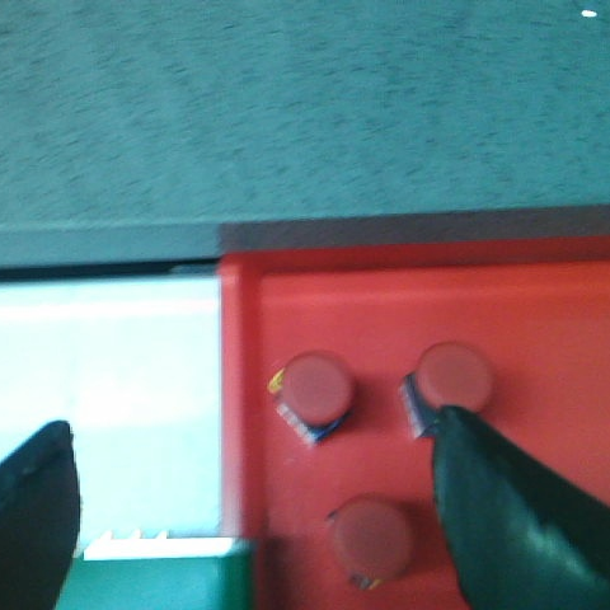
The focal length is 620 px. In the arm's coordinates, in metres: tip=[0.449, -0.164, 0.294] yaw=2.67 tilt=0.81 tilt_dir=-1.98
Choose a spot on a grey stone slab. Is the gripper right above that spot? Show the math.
Grey stone slab: pixel (33, 117)
Where the gripper would land: (294, 549)
Error right in the picture ≈ -0.141 m
Error up in the picture ≈ 0.231 m
Picture right, in the arm's axes = (cos(yaw), sin(yaw)) = (cos(2.67), sin(2.67)) = (-0.891, 0.454)
Picture up, in the arm's axes = (-sin(yaw), cos(yaw)) = (-0.454, -0.891)
Move = error right × picture right + error up × picture up = -0.141 × (-0.891, 0.454) + 0.231 × (-0.454, -0.891) = (0.021, -0.270) m
New position = tip + move = (0.449, -0.164) + (0.021, -0.270) = (0.470, -0.434) m
Length of the move = √(0.021² + (-0.270)²) = 0.271 m
Lined up (within 0.02 m)? 0.271 ≥ 0.02, so no
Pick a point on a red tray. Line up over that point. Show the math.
Red tray: pixel (562, 311)
Where the gripper would land: (294, 549)
Error right in the picture ≈ 0.172 m
Error up in the picture ≈ 0.134 m
Picture right, in the arm's axes = (cos(yaw), sin(yaw)) = (cos(2.67), sin(2.67)) = (-0.891, 0.454)
Picture up, in the arm's axes = (-sin(yaw), cos(yaw)) = (-0.454, -0.891)
Move = error right × picture right + error up × picture up = 0.172 × (-0.891, 0.454) + 0.134 × (-0.454, -0.891) = (-0.214, -0.041) m
New position = tip + move = (0.449, -0.164) + (-0.214, -0.041) = (0.235, -0.205) m
Length of the move = √((-0.214)² + (-0.041)²) = 0.218 m
Lined up already (within 0.02 m)? 0.218 ≥ 0.02, so no
